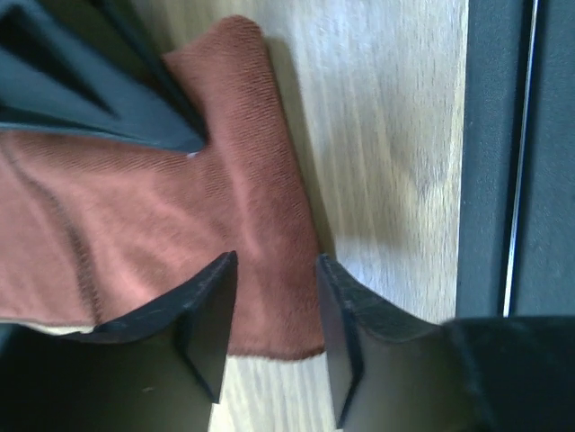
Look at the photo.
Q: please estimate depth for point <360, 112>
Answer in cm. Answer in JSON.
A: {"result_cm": 14.5}
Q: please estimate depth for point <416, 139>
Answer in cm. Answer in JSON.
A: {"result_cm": 14.1}
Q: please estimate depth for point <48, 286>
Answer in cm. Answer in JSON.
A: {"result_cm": 24.0}
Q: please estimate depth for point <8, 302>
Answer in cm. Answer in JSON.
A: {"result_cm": 26.2}
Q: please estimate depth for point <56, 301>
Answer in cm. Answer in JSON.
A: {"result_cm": 24.2}
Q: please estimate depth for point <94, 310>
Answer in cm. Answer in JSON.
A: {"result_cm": 22.7}
